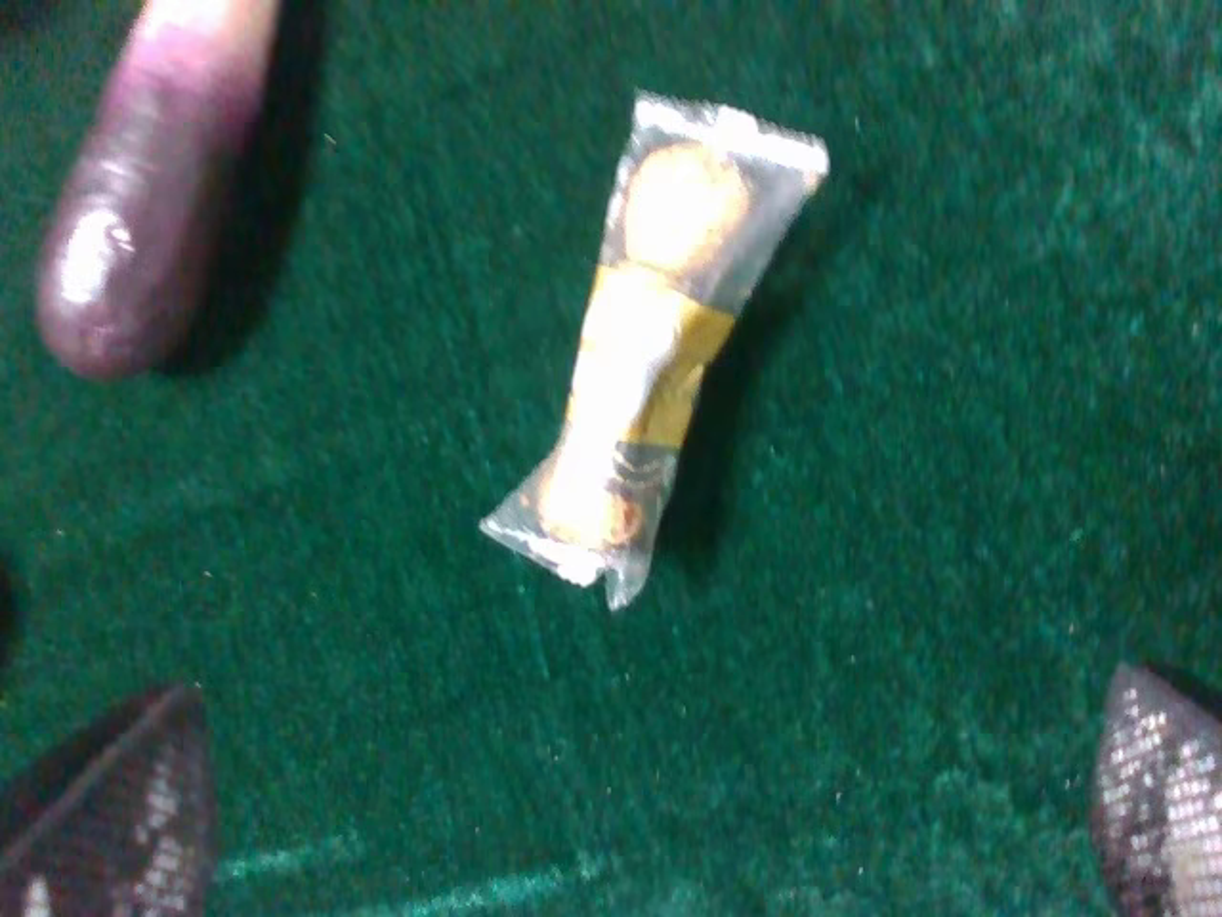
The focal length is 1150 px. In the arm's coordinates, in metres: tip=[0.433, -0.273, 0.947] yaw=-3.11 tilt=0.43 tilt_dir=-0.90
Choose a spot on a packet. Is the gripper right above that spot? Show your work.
Packet: pixel (715, 182)
Spot straight below the gripper: (828, 532)
Error right in the image ≈ -0.028 m
Error up in the image ≈ 0.097 m
Image right, in the arm's axes = (cos(yaw), sin(yaw)) = (cos(-3.11), sin(-3.11)) = (-1.000, -0.032)
Image up, in the arm's axes = (-sin(yaw), cos(yaw)) = (0.032, -1.000)
Move = error right · image right + error up · image up = -0.028 · (-1.000, -0.032) + 0.097 · (0.032, -1.000) = (0.031, -0.096) m
Goal = tip + move = (0.433, -0.273) + (0.031, -0.096) = (0.464, -0.369) m
Length of the move = √(0.031² + (-0.096)²) = 0.101 m
Lined up (within 0.02 m)? 0.101 ≥ 0.02, so no
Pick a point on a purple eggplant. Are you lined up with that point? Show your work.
Purple eggplant: pixel (134, 224)
Spot straight below the gripper: (828, 532)
Error right in the image ≈ -0.197 m
Error up in the image ≈ 0.091 m
Image right, in the arm's axes = (cos(yaw), sin(yaw)) = (cos(-3.11), sin(-3.11)) = (-1.000, -0.032)
Image up, in the arm's axes = (-sin(yaw), cos(yaw)) = (0.032, -1.000)
Move = error right · image right + error up · image up = -0.197 · (-1.000, -0.032) + 0.091 · (0.032, -1.000) = (0.200, -0.085) m
Goal = tip + move = (0.433, -0.273) + (0.200, -0.085) = (0.633, -0.358) m
Length of the move = √(0.200² + (-0.085)²) = 0.217 m
Lined up (within 0.02 m)? 0.217 ≥ 0.02, so no
